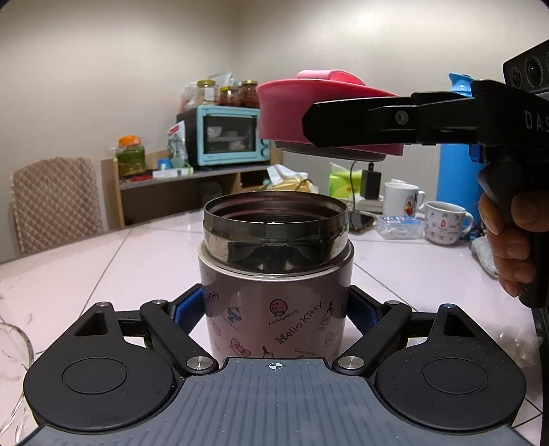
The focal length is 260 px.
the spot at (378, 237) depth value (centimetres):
44.7
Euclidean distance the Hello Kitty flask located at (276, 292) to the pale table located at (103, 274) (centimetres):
32.5
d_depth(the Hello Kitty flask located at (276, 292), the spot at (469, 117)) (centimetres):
4.0
